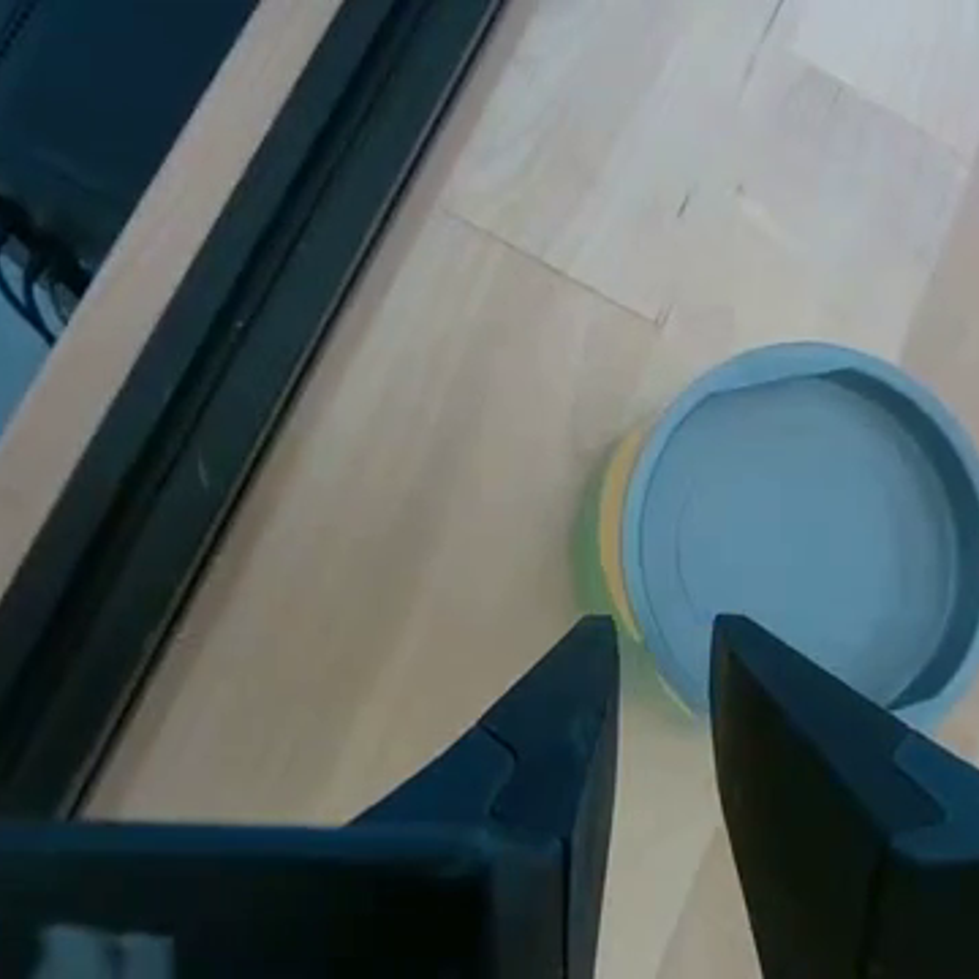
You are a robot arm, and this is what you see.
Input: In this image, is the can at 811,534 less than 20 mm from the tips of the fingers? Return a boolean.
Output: false
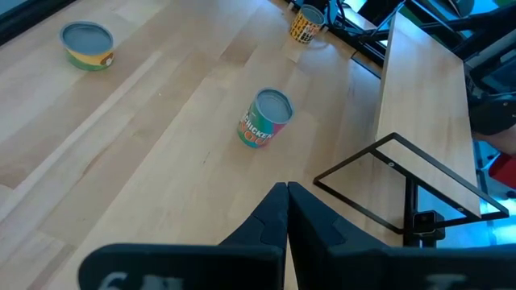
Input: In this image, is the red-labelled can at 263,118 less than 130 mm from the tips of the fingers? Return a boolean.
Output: false
